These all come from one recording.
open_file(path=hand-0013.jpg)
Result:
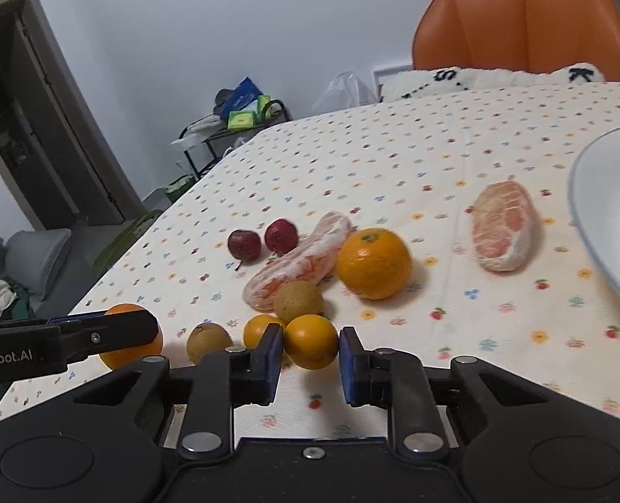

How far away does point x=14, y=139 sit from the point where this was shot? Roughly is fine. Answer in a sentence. Point x=14, y=139 is at a depth of 2.74 m.
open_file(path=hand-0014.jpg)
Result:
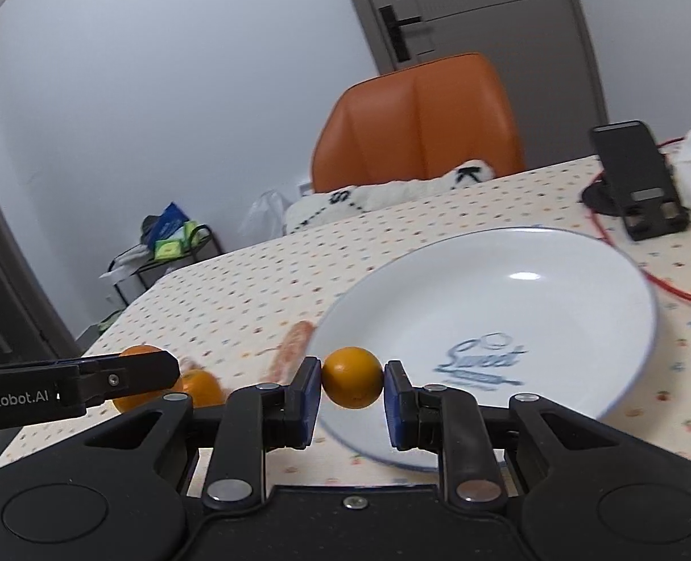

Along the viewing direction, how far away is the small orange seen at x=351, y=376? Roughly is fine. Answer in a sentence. The small orange seen at x=351, y=376 appears at a camera distance of 0.13 m.
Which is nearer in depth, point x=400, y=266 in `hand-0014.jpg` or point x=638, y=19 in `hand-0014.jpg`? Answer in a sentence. Looking at point x=400, y=266 in `hand-0014.jpg` and point x=638, y=19 in `hand-0014.jpg`, the camera sits closer to point x=400, y=266 in `hand-0014.jpg`.
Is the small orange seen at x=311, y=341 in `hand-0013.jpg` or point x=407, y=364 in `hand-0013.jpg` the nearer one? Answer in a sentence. Checking the small orange seen at x=311, y=341 in `hand-0013.jpg` against point x=407, y=364 in `hand-0013.jpg`, the one with less depth is point x=407, y=364 in `hand-0013.jpg`.
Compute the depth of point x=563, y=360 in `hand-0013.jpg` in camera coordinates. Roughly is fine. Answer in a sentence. Measured from the camera, point x=563, y=360 in `hand-0013.jpg` is 0.13 m away.
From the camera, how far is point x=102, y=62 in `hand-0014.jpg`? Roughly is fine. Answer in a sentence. Along the camera's viewing axis, point x=102, y=62 in `hand-0014.jpg` is 1.64 m out.
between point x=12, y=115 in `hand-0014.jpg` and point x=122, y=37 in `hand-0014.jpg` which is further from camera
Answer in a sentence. For point x=12, y=115 in `hand-0014.jpg` versus point x=122, y=37 in `hand-0014.jpg`, the deeper object is point x=12, y=115 in `hand-0014.jpg`.
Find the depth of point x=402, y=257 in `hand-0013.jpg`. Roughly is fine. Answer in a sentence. Seen from the camera, point x=402, y=257 in `hand-0013.jpg` lies at a depth of 0.19 m.
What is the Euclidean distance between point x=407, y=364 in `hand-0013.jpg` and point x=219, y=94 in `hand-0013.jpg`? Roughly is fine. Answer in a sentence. In the real scene, point x=407, y=364 in `hand-0013.jpg` and point x=219, y=94 in `hand-0013.jpg` are separated by 2.05 m, point to point.
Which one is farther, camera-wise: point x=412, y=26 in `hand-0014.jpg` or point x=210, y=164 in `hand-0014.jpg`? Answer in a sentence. Measured from the camera, the farther of point x=412, y=26 in `hand-0014.jpg` and point x=210, y=164 in `hand-0014.jpg` is point x=210, y=164 in `hand-0014.jpg`.
